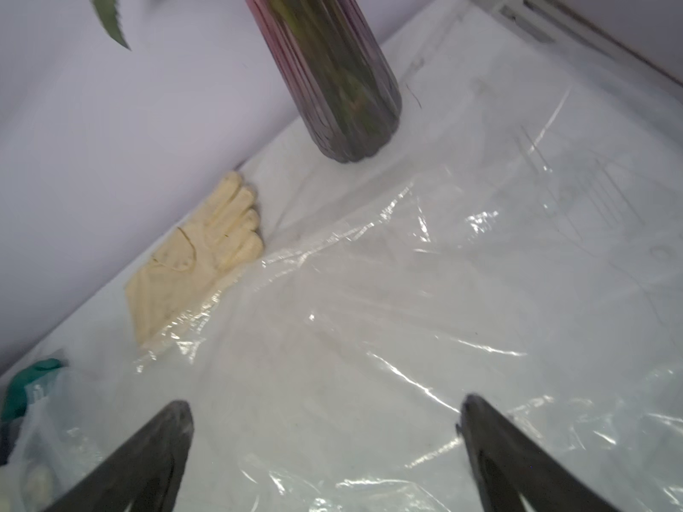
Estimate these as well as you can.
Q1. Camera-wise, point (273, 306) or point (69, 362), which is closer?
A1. Of point (273, 306) and point (69, 362), the one in front from the camera's view is point (273, 306).

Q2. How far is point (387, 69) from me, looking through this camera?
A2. Point (387, 69) sits 30.8 cm from the camera.

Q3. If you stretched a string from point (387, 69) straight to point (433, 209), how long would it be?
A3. The direct distance between point (387, 69) and point (433, 209) works out to 15.0 cm.

